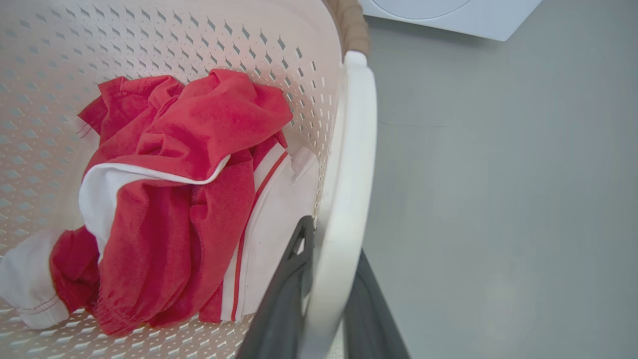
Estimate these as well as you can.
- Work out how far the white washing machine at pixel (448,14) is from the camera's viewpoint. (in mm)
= 210
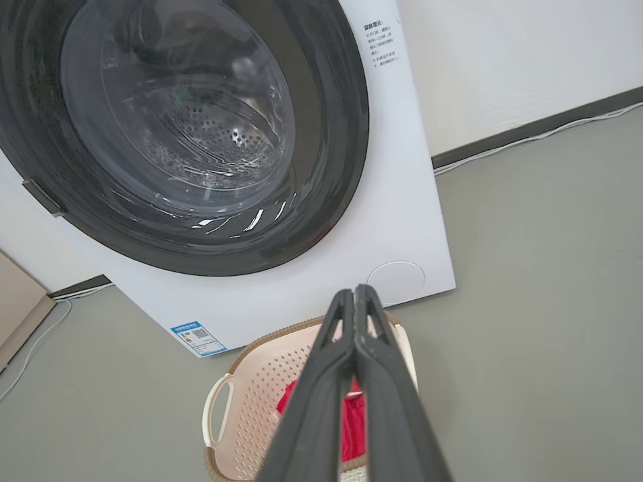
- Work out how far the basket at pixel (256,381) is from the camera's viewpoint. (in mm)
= 574
